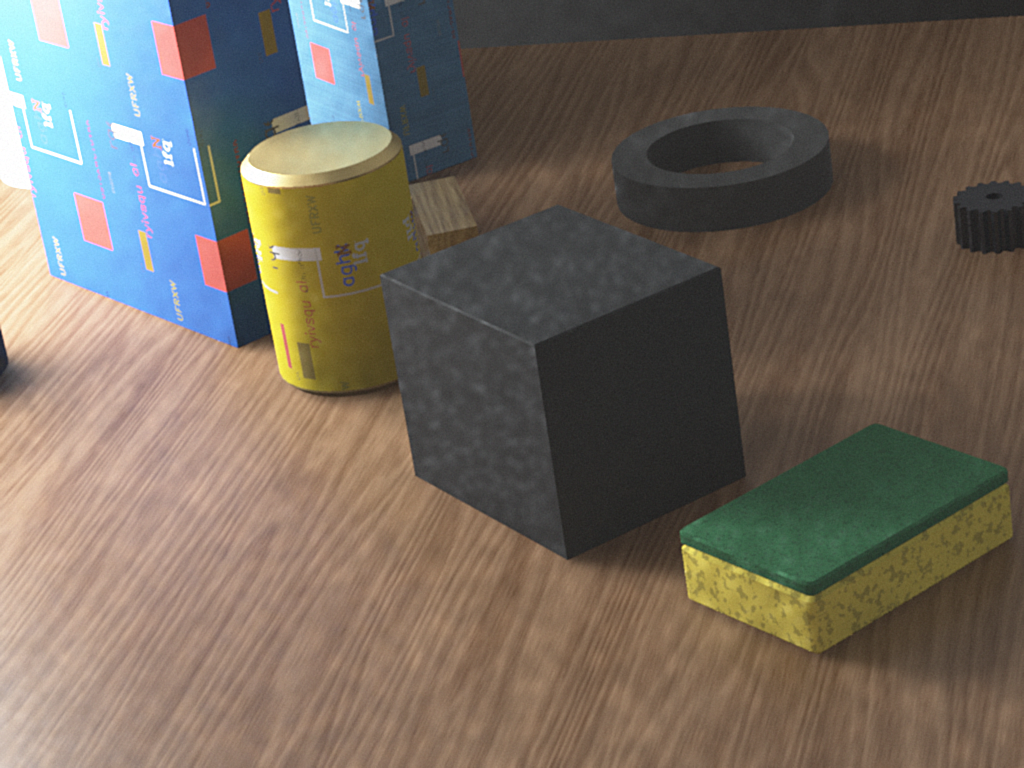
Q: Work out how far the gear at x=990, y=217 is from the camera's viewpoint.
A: 1.35 meters
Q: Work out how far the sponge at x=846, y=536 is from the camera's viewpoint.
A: 1.06 meters
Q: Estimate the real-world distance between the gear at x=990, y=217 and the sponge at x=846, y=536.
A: 0.33 meters
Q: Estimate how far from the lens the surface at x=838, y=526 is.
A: 1.07 meters
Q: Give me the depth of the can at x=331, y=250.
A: 1.27 meters
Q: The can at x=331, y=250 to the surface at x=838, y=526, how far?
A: 0.31 meters
